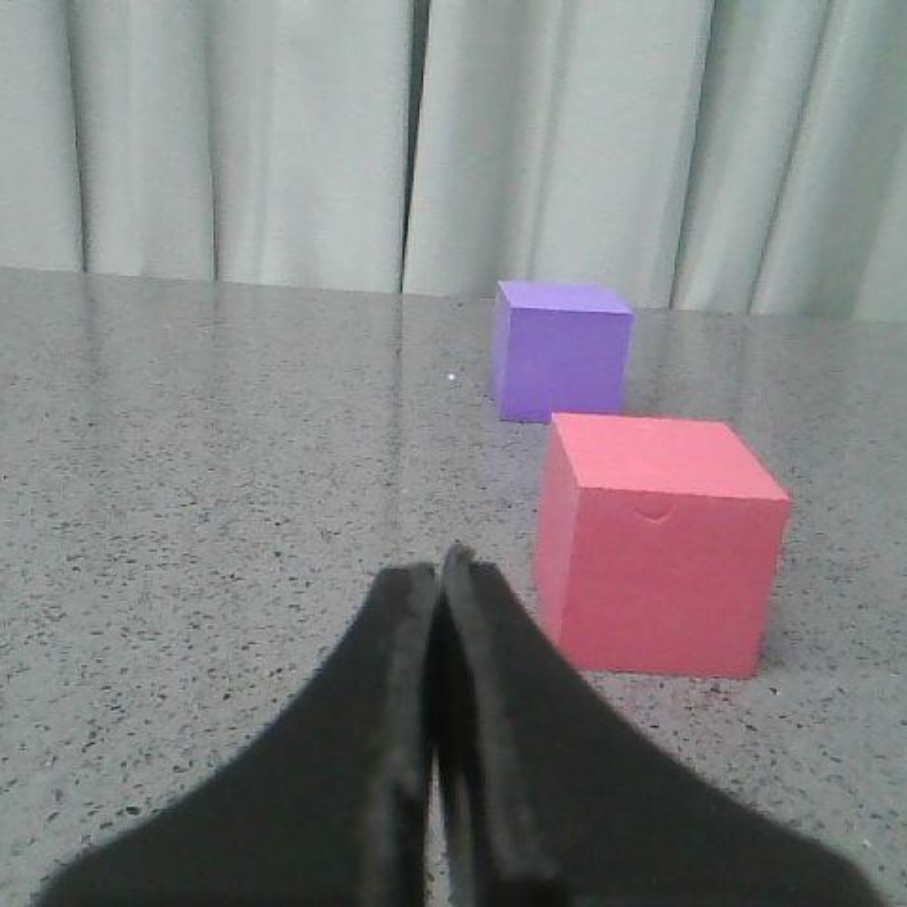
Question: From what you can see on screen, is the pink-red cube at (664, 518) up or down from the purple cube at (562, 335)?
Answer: down

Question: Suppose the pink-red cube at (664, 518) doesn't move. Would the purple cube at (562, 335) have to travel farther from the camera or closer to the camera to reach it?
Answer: closer

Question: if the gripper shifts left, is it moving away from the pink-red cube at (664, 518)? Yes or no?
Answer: yes

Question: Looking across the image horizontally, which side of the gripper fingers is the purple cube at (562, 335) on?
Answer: right

